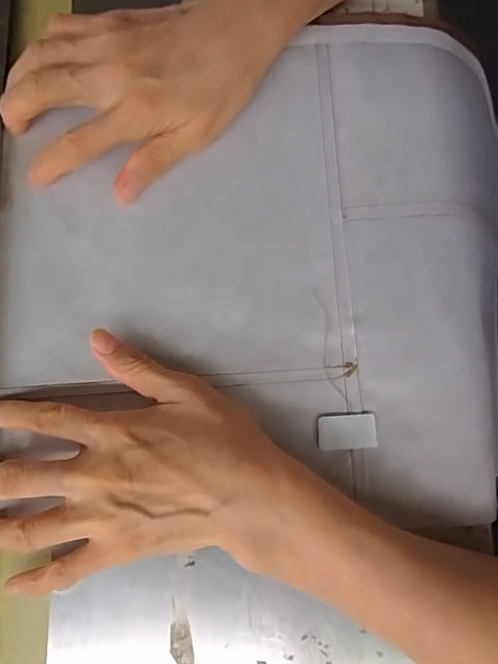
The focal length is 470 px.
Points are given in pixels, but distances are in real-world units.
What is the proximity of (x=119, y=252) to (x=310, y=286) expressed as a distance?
117 millimetres

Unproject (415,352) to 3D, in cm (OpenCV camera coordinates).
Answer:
(9.7, 1.2, 26.6)

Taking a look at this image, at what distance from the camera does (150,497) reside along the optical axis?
232 mm

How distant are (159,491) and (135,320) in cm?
10.3

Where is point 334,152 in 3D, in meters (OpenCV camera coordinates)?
(0.054, -0.113, 0.291)

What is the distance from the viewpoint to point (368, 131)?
291 millimetres

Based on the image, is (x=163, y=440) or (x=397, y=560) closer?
(x=397, y=560)

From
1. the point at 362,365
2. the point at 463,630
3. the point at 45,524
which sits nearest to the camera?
the point at 463,630

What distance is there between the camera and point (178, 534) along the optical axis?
232mm

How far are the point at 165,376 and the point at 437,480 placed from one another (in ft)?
0.526

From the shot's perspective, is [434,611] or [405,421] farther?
[405,421]

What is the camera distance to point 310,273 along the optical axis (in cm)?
28.3

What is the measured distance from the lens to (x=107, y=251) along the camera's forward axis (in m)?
0.297

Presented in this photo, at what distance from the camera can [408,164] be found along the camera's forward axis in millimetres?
287

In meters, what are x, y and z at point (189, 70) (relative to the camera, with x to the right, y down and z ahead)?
(-0.032, -0.146, 0.267)

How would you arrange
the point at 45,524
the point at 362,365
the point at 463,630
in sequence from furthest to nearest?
1. the point at 362,365
2. the point at 45,524
3. the point at 463,630

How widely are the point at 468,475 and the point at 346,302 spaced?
11.9 cm

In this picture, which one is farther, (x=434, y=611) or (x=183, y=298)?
(x=183, y=298)

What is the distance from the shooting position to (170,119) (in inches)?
10.86

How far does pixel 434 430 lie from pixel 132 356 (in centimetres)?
17.3

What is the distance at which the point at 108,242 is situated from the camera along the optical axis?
0.297 metres

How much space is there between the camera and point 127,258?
295 millimetres

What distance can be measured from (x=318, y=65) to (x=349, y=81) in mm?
23
